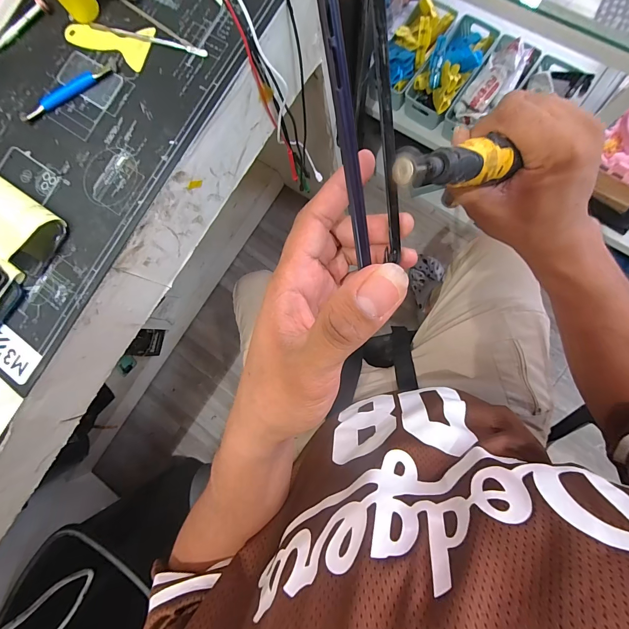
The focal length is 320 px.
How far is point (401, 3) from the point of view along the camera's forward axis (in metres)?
0.765

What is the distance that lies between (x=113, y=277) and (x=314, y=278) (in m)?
0.323

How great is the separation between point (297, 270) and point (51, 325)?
370mm

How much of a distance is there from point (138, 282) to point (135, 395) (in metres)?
0.888

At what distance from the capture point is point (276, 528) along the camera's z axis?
0.847 feet

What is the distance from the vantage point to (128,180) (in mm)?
377

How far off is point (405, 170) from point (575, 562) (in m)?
0.207

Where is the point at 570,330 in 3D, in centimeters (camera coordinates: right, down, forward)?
(23.1, 1.4, 28.6)

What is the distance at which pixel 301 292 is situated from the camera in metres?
0.171

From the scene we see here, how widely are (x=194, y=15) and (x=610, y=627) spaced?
1.972ft

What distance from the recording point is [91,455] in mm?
1068

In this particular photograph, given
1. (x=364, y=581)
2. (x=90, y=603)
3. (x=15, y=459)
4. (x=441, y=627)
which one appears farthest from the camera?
(x=90, y=603)

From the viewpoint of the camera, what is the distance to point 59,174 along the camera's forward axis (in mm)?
391

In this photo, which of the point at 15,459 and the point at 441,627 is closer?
the point at 441,627

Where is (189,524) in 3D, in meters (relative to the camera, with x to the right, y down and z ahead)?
(-0.109, 0.184, 0.278)

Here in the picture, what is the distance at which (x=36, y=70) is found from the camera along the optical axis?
1.332 feet

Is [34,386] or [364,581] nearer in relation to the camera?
[364,581]

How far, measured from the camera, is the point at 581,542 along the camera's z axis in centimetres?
15.9

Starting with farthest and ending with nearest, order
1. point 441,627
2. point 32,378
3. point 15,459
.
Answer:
point 15,459 → point 32,378 → point 441,627

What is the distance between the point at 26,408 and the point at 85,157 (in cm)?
31.2

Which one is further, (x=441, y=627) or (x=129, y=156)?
(x=129, y=156)

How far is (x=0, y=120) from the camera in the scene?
41.2cm

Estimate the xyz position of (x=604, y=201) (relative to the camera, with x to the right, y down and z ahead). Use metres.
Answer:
(0.638, -0.249, 0.701)
